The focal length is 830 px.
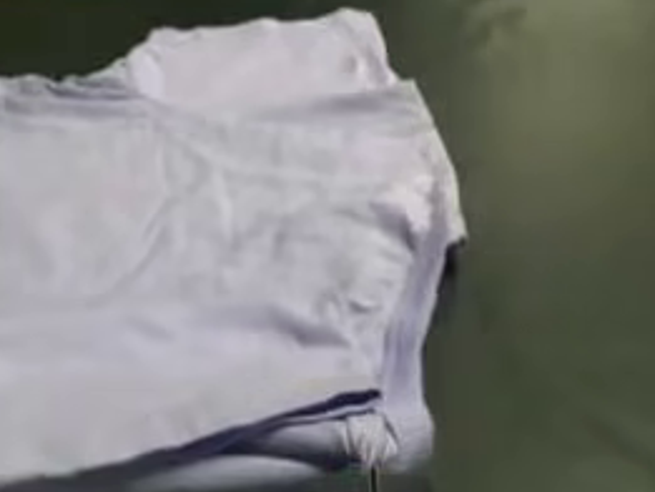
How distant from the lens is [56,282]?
32.1 centimetres

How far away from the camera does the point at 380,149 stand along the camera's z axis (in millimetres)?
376

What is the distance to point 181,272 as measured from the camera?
31.8 centimetres

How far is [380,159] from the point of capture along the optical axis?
370mm

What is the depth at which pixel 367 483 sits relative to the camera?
262 mm

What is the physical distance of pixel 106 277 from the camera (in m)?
0.321

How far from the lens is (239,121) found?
0.399 m

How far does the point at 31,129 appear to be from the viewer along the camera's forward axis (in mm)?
401

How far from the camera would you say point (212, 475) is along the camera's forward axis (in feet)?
0.870
